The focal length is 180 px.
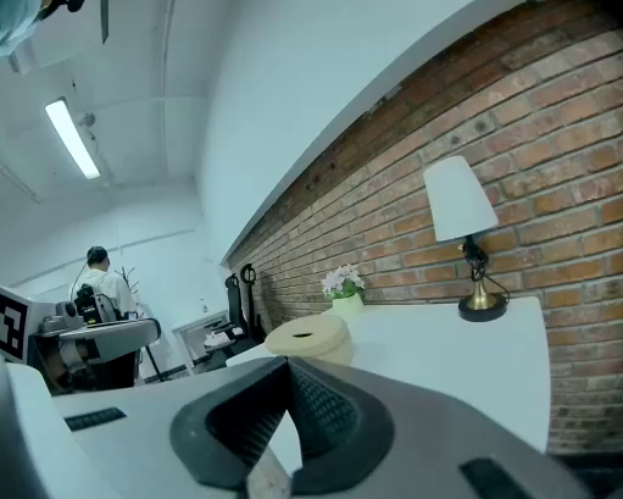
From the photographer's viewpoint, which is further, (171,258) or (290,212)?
(171,258)

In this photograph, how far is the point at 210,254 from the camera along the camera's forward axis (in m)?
2.856

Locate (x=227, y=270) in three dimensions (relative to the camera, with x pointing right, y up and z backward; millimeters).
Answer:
(-1434, -339, -2910)

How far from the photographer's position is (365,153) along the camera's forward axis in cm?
67.0

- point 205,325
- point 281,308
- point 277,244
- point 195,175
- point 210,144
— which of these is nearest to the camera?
point 277,244

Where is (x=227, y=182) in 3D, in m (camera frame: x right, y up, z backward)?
(-0.740, 0.623, -1.518)

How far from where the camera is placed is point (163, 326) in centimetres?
213.9

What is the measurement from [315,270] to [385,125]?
779 mm

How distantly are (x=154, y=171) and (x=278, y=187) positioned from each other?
3.087 meters

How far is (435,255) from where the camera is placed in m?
0.552

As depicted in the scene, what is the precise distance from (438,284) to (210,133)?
2.312 m

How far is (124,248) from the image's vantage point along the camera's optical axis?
2078 mm

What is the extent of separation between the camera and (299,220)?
3.548ft

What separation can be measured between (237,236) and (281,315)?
849 mm

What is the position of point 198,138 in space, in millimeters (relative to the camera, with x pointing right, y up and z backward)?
(-1574, 1665, -2181)

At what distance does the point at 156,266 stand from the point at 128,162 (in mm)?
1747

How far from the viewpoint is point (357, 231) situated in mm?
783

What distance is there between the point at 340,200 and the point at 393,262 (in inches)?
13.65

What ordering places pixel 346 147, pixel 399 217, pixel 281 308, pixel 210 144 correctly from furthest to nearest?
pixel 210 144 > pixel 281 308 > pixel 346 147 > pixel 399 217

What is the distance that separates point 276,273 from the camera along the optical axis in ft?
4.867

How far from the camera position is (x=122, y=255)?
6.663ft

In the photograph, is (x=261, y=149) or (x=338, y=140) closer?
(x=338, y=140)

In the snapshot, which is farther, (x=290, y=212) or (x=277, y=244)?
(x=277, y=244)
